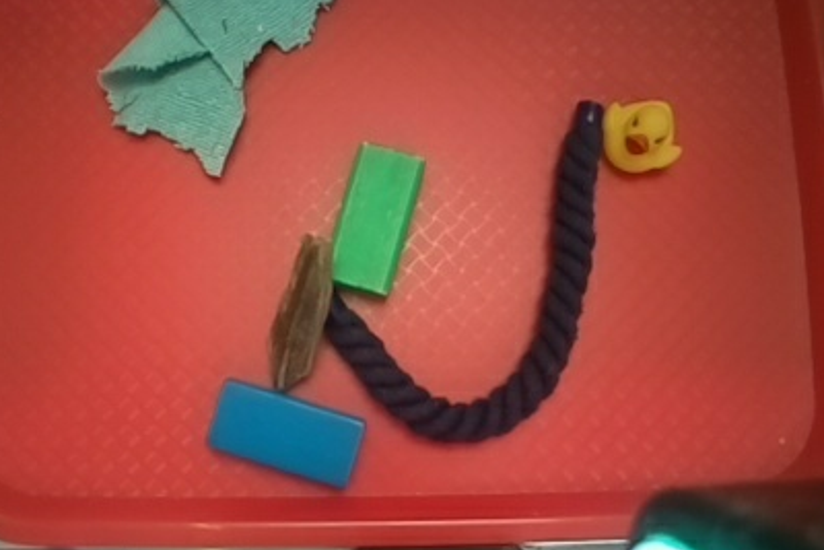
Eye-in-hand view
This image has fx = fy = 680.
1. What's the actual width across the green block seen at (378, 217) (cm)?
3.1 cm
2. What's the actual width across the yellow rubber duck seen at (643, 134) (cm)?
3.0 cm
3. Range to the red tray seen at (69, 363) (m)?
0.291 m
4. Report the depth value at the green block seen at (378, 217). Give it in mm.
289 mm
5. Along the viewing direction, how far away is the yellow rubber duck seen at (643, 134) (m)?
0.284 m
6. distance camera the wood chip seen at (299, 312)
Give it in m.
0.284 m
